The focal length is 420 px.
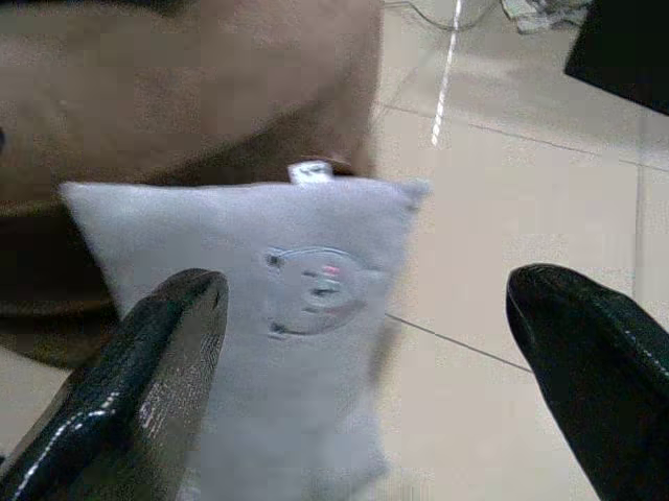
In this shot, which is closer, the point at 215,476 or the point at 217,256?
the point at 217,256

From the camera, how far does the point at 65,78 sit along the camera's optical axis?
389 mm

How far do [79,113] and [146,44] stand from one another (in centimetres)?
9.9

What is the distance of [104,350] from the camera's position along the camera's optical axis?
65 millimetres

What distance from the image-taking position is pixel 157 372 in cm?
6.3

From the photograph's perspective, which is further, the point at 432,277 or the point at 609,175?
the point at 609,175

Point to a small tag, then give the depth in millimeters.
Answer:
(308, 171), 359 millimeters

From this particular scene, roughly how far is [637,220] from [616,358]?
35.73 inches

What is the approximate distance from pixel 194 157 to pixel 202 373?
334 mm

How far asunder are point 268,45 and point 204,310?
0.42 meters

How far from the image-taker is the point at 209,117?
1.290 ft

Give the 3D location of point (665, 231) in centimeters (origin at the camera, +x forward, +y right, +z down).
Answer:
(78.2, 61.6, -2.5)

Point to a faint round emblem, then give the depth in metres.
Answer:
[308,292], 0.337 metres

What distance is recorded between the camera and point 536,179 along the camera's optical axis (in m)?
0.87

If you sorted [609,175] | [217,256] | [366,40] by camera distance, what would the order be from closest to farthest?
[217,256], [366,40], [609,175]

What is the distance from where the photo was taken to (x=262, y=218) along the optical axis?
0.34 m

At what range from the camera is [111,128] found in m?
0.37

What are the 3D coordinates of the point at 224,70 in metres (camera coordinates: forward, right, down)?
(0.411, -0.104, -0.169)

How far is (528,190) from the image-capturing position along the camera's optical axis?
2.795ft
